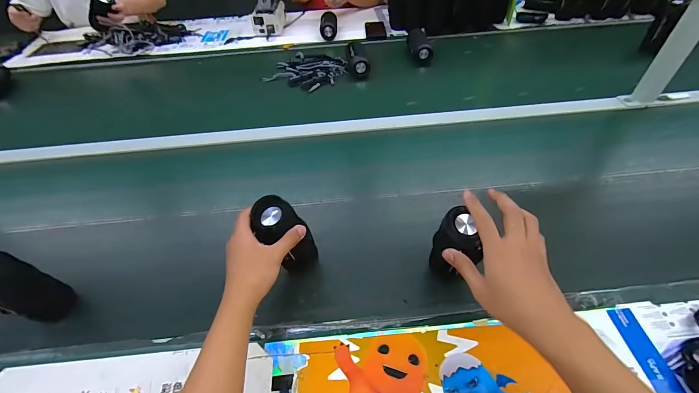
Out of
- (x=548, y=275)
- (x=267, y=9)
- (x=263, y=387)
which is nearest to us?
(x=548, y=275)

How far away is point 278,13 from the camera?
1295 mm

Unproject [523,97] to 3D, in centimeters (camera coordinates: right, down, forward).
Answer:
(55.3, -31.2, 103.8)

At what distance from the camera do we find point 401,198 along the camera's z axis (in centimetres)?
70.9

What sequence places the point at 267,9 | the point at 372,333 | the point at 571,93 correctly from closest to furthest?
the point at 372,333 → the point at 571,93 → the point at 267,9

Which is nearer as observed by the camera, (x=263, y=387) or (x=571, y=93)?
(x=263, y=387)

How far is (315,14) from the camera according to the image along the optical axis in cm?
140.8

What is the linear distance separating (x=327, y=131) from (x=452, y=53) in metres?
0.581

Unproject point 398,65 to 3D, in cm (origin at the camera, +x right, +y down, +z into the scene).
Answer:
(16.6, -44.9, 111.9)

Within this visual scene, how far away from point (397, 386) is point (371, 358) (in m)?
0.049

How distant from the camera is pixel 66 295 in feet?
1.822

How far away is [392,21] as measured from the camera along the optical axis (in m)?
1.337

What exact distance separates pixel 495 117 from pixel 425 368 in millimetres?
682

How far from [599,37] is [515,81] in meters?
0.419

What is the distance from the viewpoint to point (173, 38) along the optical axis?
1.325m

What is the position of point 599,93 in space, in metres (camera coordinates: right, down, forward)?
(0.729, -0.299, 0.952)

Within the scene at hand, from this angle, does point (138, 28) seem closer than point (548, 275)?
No

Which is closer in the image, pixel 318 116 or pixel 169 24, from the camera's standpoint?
pixel 318 116

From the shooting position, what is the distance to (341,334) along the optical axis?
0.502 m

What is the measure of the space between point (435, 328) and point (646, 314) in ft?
1.049

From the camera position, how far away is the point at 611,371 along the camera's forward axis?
0.310 meters

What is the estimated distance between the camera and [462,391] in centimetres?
44.2

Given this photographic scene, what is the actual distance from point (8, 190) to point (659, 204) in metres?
1.735
